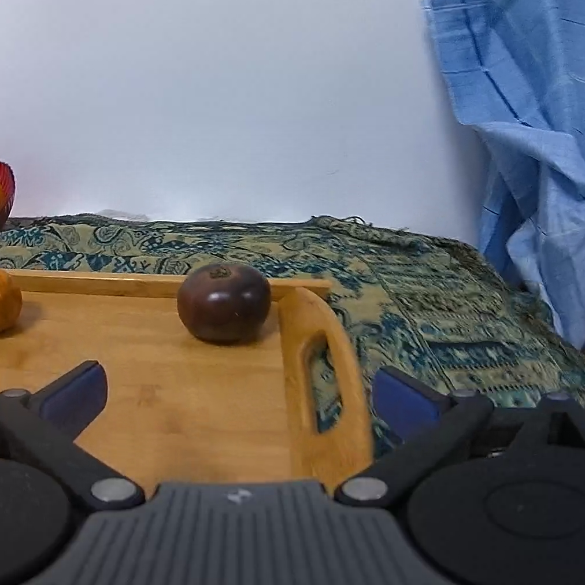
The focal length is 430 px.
[request] Set the gripper width for the dark purple round fruit: how wide is it? No need to be exact.
[reply] 65 millimetres
[request] Tell me which of the wooden tray and the dark purple round fruit sits nearer to the lens.
[reply] the wooden tray
